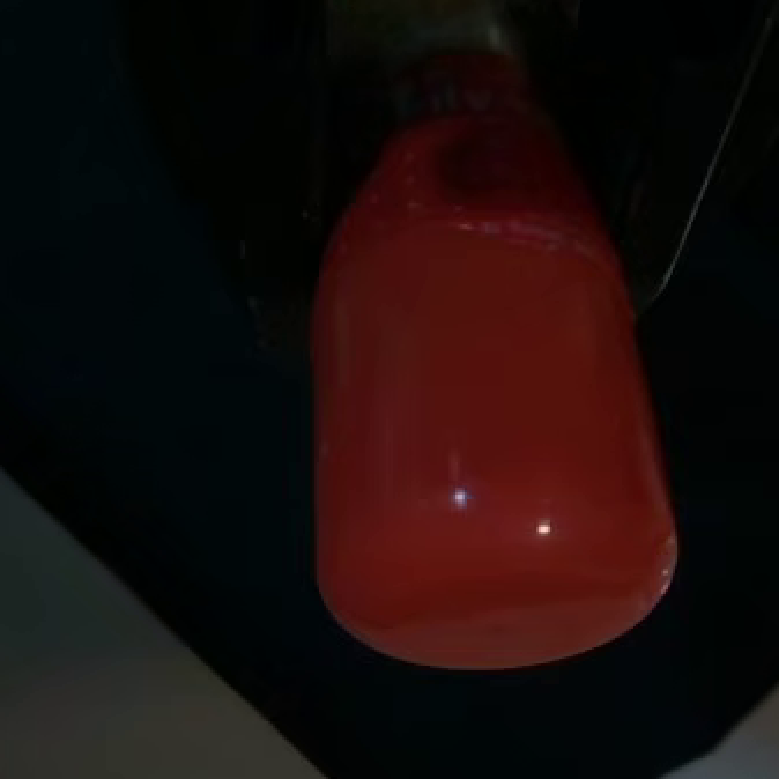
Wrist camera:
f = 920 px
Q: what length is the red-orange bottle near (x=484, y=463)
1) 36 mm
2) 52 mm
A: 2
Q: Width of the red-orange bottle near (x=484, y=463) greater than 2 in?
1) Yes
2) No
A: 2
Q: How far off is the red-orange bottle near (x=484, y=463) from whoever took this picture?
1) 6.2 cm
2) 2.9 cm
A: 1
